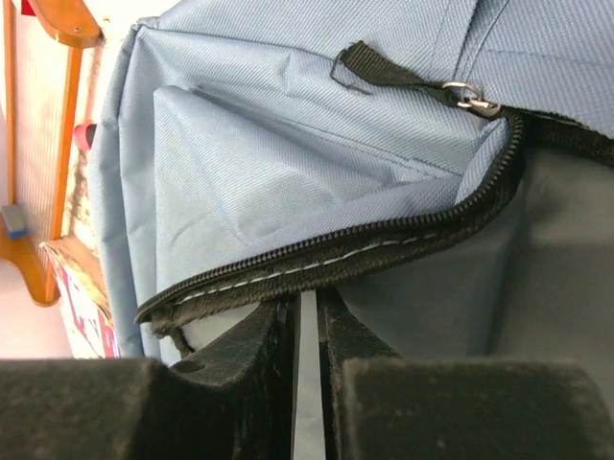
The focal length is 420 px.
depth from camera for the spot at pixel (424, 74)
No need to be exact. Write numbers in words. five inches
Tell me how far into the scene the spot at pixel (311, 48) sits, measured from the camera. No need to be exact. Write numbers in words. six inches
Need the farther of the spot at pixel (405, 331) and the spot at pixel (476, 189) from the camera. the spot at pixel (405, 331)
